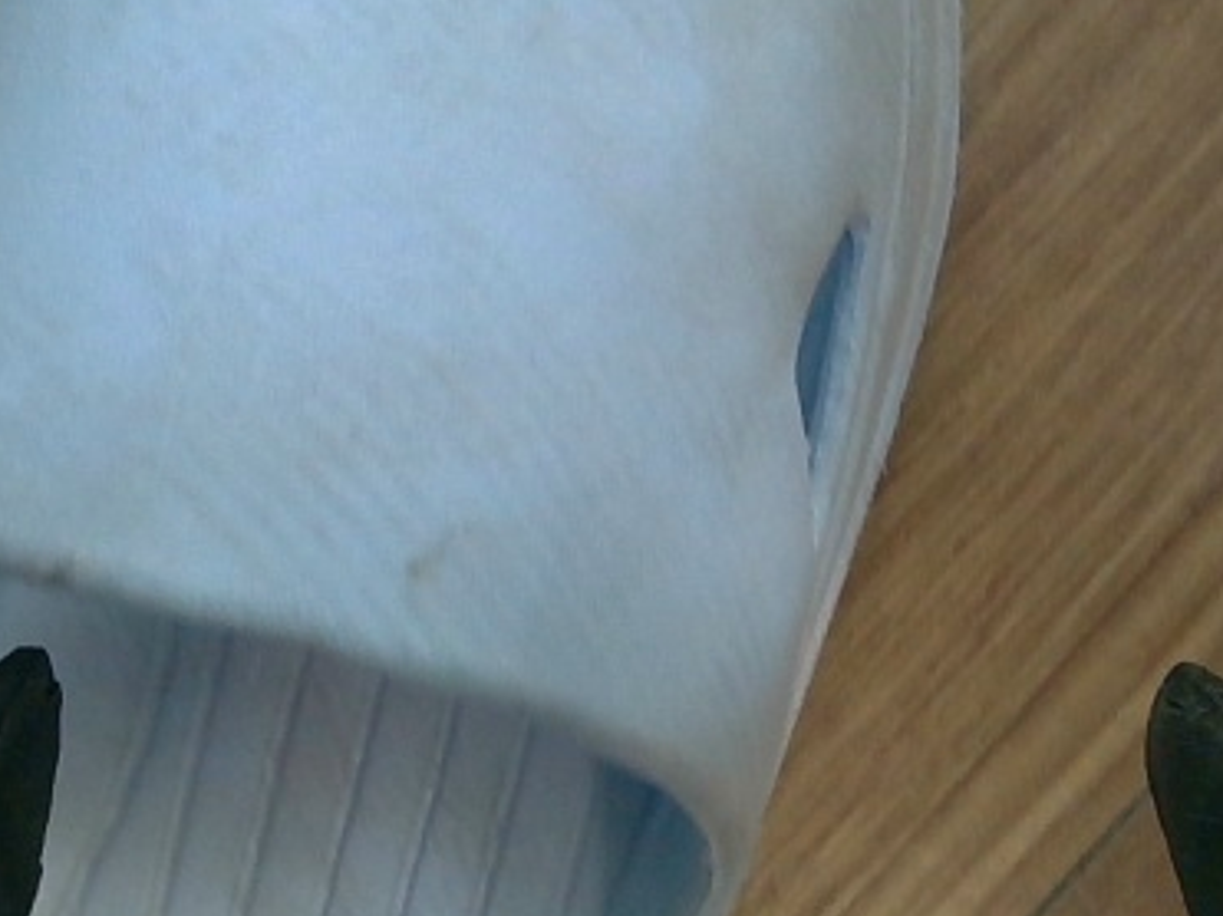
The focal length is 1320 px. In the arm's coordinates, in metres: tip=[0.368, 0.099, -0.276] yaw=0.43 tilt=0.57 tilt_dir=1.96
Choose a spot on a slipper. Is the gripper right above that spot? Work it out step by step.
Slipper: at (397, 258)
Spot straight below the gripper: (601, 698)
Gap right in the picture ≈ -0.016 m
Gap up in the picture ≈ 0.033 m
Picture right, in the arm's axes = (cos(yaw), sin(yaw)) = (cos(0.43), sin(0.43)) = (0.909, 0.417)
Picture up, in the arm's axes = (-sin(yaw), cos(yaw)) = (-0.417, 0.909)
Move = gap right * picture right + gap up * picture up = -0.016 * (0.909, 0.417) + 0.033 * (-0.417, 0.909) = (-0.028, 0.023) m
Target = tip + move = (0.368, 0.099) + (-0.028, 0.023) = (0.340, 0.122) m
Distance to move = sqrt((-0.028)^2 + 0.023^2) = 0.036 m
Lined up (within 0.02 m)? 0.036 >= 0.02, so no
